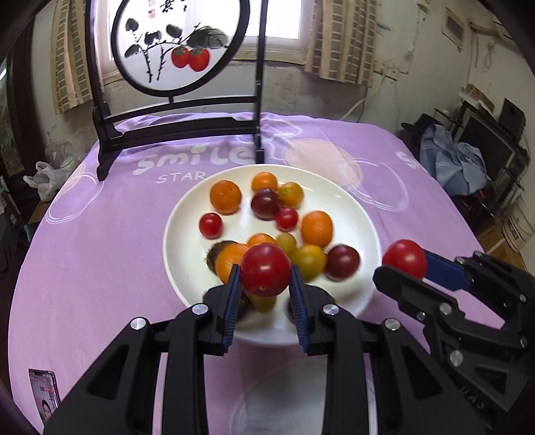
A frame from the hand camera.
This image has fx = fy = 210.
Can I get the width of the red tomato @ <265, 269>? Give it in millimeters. 28 mm.
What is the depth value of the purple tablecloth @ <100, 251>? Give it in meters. 0.22 m.
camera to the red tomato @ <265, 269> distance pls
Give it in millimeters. 104 mm.
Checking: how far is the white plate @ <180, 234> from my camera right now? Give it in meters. 0.23 m.
